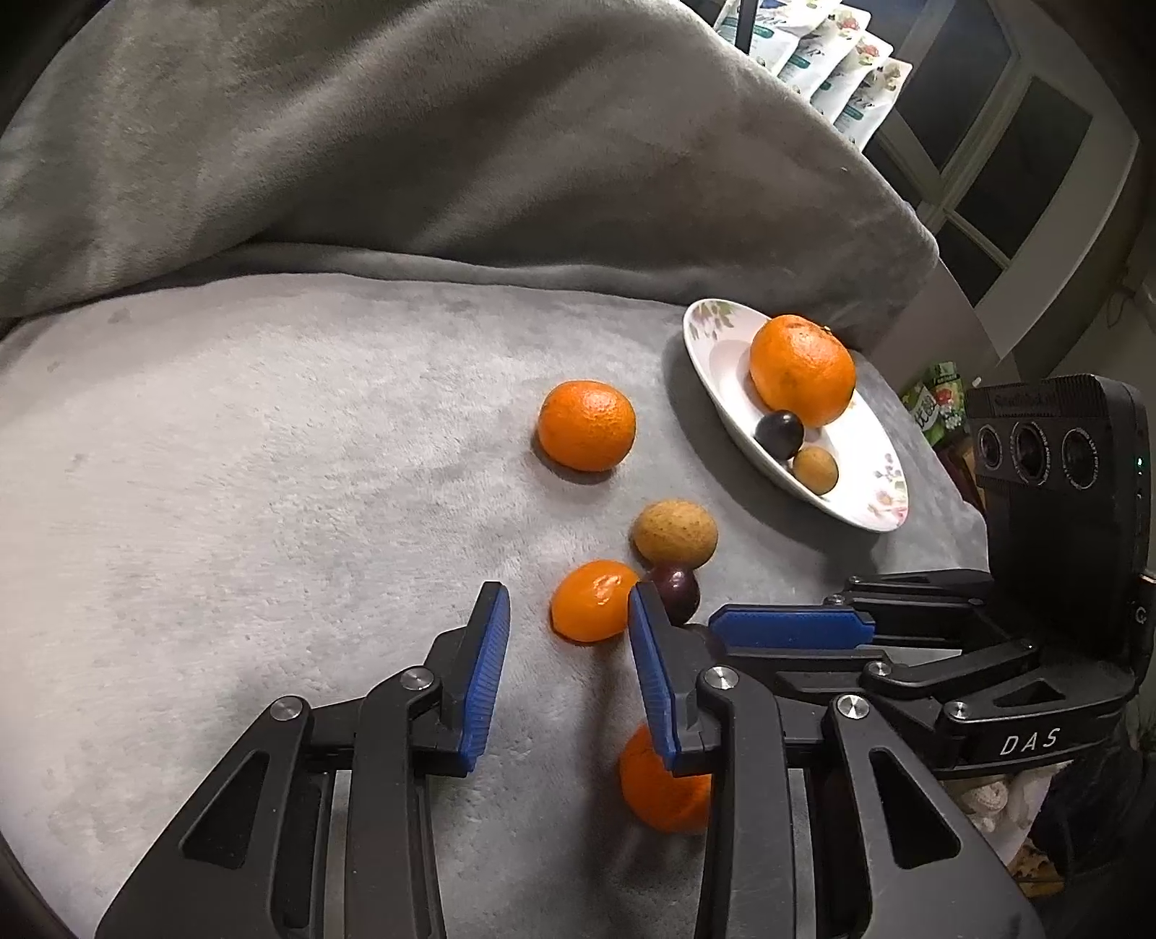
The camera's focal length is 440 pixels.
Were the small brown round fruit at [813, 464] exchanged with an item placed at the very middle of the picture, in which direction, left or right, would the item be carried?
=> right
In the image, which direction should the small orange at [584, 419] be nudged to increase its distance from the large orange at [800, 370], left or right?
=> left
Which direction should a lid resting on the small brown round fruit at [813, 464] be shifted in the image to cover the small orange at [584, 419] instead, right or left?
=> left
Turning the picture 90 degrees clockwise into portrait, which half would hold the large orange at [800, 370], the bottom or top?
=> bottom
